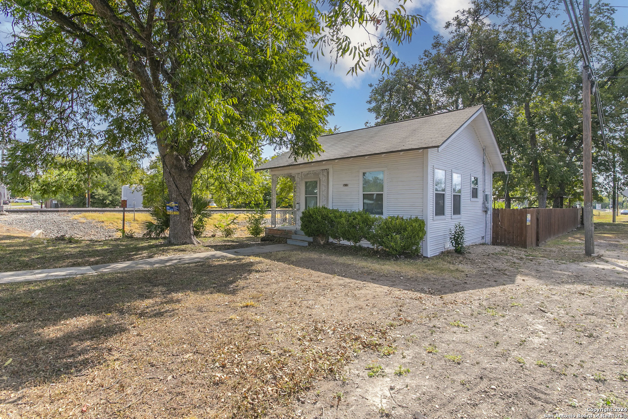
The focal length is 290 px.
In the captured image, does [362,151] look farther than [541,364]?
Yes

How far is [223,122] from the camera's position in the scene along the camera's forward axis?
580cm

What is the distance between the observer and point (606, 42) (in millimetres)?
21016

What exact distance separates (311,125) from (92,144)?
8332 mm

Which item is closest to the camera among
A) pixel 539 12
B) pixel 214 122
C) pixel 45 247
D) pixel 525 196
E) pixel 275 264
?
pixel 214 122

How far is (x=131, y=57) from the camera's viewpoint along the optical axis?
7141mm

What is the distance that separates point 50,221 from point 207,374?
2104 centimetres

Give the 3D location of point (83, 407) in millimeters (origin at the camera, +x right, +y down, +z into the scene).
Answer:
(-1708, 1470, 2178)

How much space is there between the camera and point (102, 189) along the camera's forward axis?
3559 centimetres

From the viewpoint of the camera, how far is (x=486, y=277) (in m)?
6.65

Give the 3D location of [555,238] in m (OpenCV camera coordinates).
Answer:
(12.52, 1.52, 15.23)

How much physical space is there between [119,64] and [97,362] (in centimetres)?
791

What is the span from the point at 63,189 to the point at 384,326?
44.3 ft

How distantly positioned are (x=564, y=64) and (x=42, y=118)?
29.6 m

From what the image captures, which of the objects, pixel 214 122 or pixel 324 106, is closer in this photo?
pixel 214 122

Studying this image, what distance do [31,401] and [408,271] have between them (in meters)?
6.48

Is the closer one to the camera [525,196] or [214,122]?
[214,122]

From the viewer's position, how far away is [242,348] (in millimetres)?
3123

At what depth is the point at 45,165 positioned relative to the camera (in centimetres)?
1015

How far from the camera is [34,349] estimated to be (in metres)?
2.99

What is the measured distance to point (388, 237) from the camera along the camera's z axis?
8.41 m

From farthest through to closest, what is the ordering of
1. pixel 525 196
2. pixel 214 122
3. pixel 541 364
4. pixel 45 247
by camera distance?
pixel 525 196, pixel 45 247, pixel 214 122, pixel 541 364

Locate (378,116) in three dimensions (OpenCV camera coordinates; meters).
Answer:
(5.43, -7.74, 24.59)
